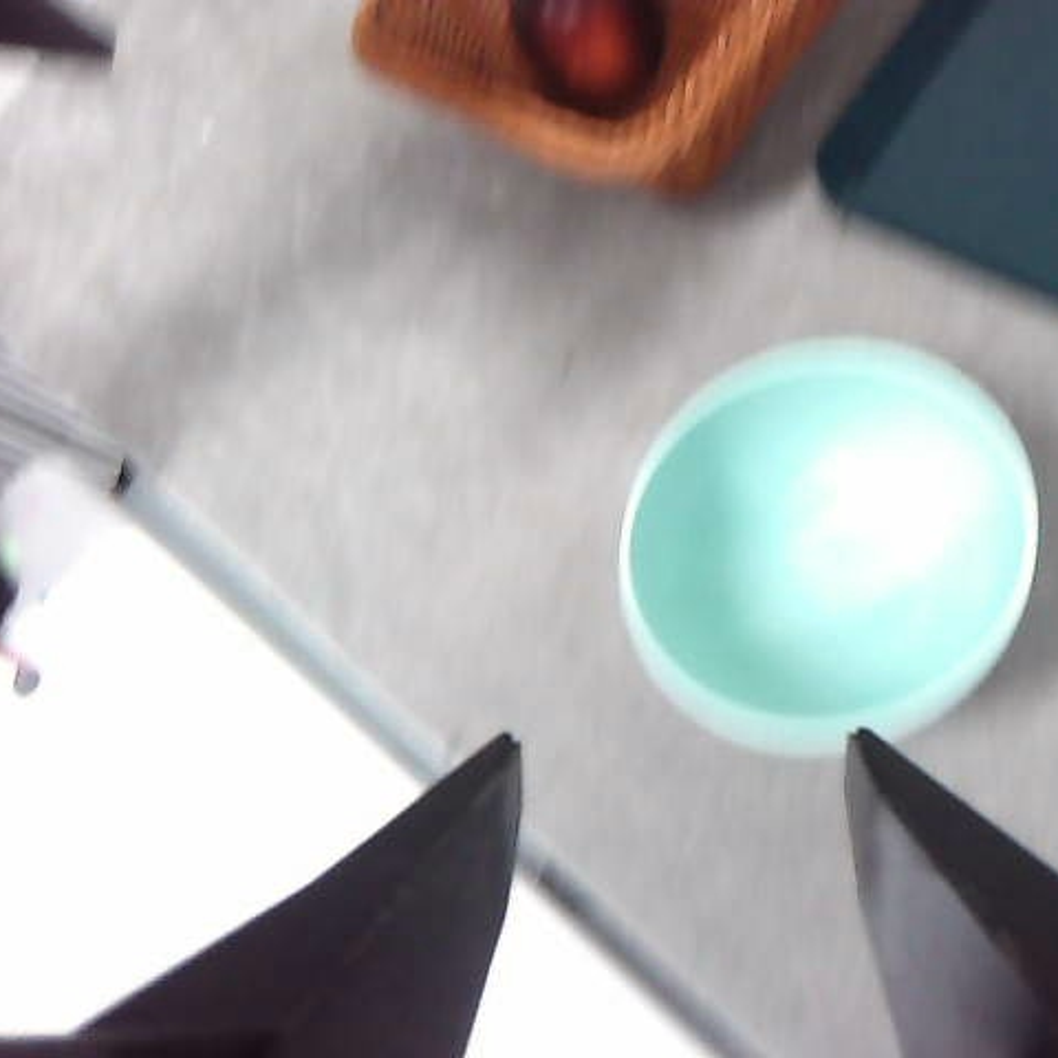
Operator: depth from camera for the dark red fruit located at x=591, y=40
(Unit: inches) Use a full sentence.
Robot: Along the camera's viewing axis, the dark red fruit located at x=591, y=40 is 15.4 inches out.
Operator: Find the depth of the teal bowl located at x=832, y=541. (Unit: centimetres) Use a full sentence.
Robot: The distance between the lens and the teal bowl located at x=832, y=541 is 33.9 centimetres.
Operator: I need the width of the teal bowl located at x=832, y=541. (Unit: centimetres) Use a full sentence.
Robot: The width across the teal bowl located at x=832, y=541 works out to 11.7 centimetres.
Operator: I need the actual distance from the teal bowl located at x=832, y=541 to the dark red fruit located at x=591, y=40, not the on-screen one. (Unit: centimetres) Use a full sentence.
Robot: The dark red fruit located at x=591, y=40 lies at a distance from the teal bowl located at x=832, y=541 of about 22.0 centimetres.
